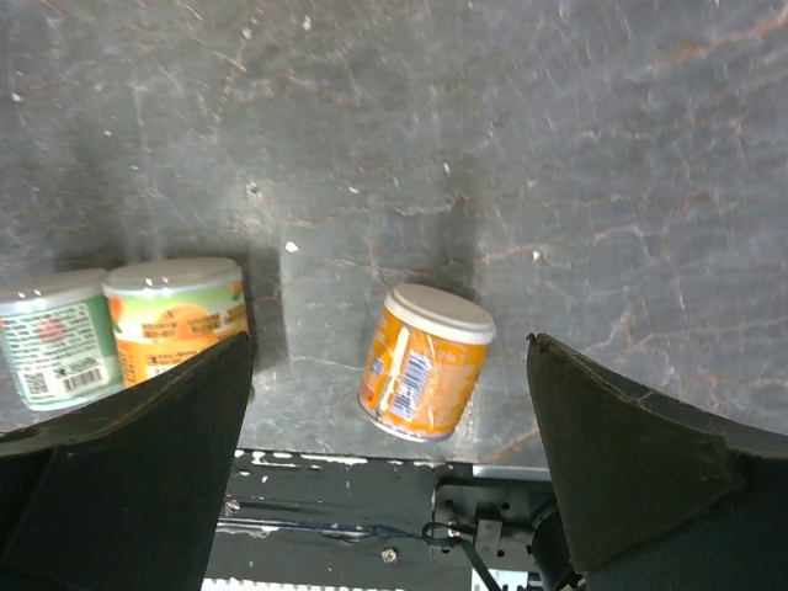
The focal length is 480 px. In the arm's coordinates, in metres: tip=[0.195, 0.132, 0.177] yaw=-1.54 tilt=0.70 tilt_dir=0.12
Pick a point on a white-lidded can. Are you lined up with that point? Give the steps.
White-lidded can: pixel (56, 331)
Going straight down, the gripper lands at: (408, 273)
Offset right in the picture ≈ -0.197 m
Offset up in the picture ≈ -0.026 m
Picture right, in the arm's axes = (cos(yaw), sin(yaw)) = (cos(-1.54), sin(-1.54)) = (0.031, -1.000)
Picture up, in the arm's axes = (-sin(yaw), cos(yaw)) = (1.000, 0.031)
Move = offset right · picture right + offset up · picture up = -0.197 · (0.031, -1.000) + (-0.026) · (1.000, 0.031) = (-0.032, 0.196) m
Target = tip + move = (0.195, 0.132) + (-0.032, 0.196) = (0.163, 0.328) m
Distance to move = √((-0.032)² + 0.196²) = 0.199 m
Lined up (within 0.02 m)? 0.199 ≥ 0.02, so no
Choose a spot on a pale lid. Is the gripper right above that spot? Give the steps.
Pale lid: pixel (438, 313)
Going straight down, the gripper lands at: (408, 273)
Offset right in the picture ≈ 0.019 m
Offset up in the picture ≈ -0.014 m
Picture right, in the arm's axes = (cos(yaw), sin(yaw)) = (cos(-1.54), sin(-1.54)) = (0.031, -1.000)
Picture up, in the arm's axes = (-sin(yaw), cos(yaw)) = (1.000, 0.031)
Move = offset right · picture right + offset up · picture up = 0.019 · (0.031, -1.000) + (-0.014) · (1.000, 0.031) = (-0.013, -0.019) m
Target = tip + move = (0.195, 0.132) + (-0.013, -0.019) = (0.182, 0.113) m
Distance to move = √((-0.013)² + (-0.019)²) = 0.023 m
Lined up (within 0.02 m)? 0.023 ≥ 0.02, so no
